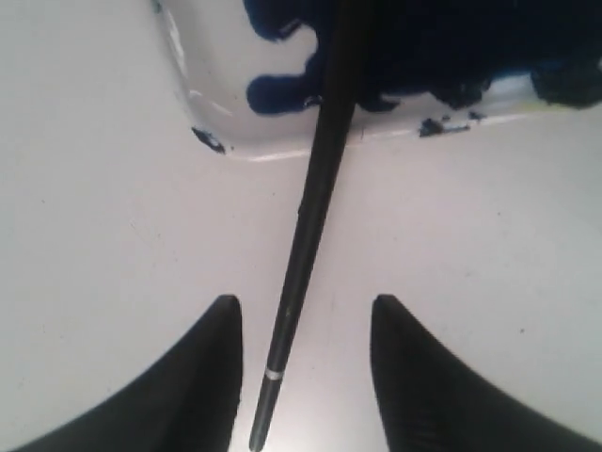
(1) Looking at this photo, is point (55,344) farther from the camera than the brush located at (306,245)? True or false?
Solution: True.
(2) Which of point (487,394) and point (282,413) is the camera farther from?
Solution: point (282,413)
(3) Is the separation between point (176,282) and the camera under 400mm? True or false?
Solution: True.
(4) What's the depth to point (321,420)? Answer in mm. No need to be exact.
Solution: 271
(5) Work out how far point (176,270) is from the camera's viewpoint. Answer in mm. No need to be exact.
Solution: 252
(6) I want to know how far point (182,318) is from the camera. Answer in mm. No need to be exact.
Solution: 268
(7) How far is the brush located at (306,245) from point (182,318)? Answer in mm. No need to be exact.
Solution: 102
